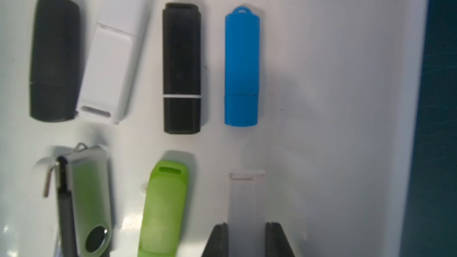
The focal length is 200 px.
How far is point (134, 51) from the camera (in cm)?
9.8
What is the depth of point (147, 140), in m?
0.107
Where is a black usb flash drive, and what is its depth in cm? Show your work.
Pixel: (181, 15)
Endpoints: (163, 68), (200, 68)
Span in pixels = 200 - 163 = 37 px
True span ≈ 1.7 cm
Distance from the camera = focal length · true span / span in pixels = 200 · 1.7 / 37 = 9.2 cm
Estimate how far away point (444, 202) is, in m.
0.132
